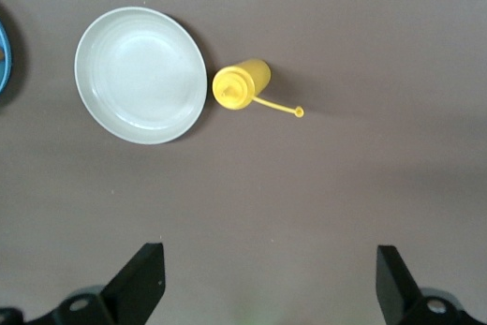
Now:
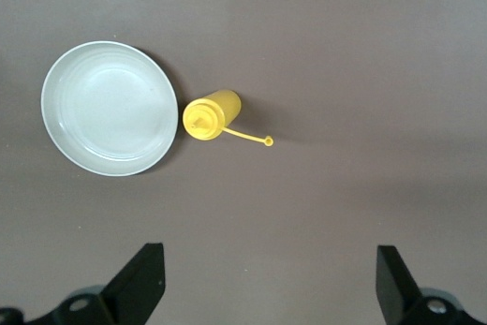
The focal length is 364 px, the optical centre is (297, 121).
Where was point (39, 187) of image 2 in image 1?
[75, 152]
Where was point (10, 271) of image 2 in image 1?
[51, 229]
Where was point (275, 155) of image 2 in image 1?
[305, 127]
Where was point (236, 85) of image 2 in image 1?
[266, 54]
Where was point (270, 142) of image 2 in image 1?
[300, 113]
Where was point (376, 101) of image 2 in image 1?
[412, 73]
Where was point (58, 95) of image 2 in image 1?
[90, 61]
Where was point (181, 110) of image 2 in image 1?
[210, 78]
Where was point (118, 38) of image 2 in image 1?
[148, 5]
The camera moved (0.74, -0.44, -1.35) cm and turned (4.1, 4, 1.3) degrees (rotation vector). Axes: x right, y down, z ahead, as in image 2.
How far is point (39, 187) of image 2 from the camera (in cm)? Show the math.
In image 1: (75, 152)
Lens distortion: small
With the camera's turn undone = (75, 152) rotated by (-4.1, -4, -1.3) degrees = (37, 186)
Shift in x = 37 - 39 = -2 px, too small to triangulate
Estimated depth: about 57.1 cm
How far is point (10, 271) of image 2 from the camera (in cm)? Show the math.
In image 1: (51, 229)
Lens distortion: small
With the camera's turn undone = (51, 229) rotated by (-4.1, -4, -1.3) degrees = (8, 271)
Shift in x = 8 - 10 = -2 px, too small to triangulate
Estimated depth: about 59.8 cm
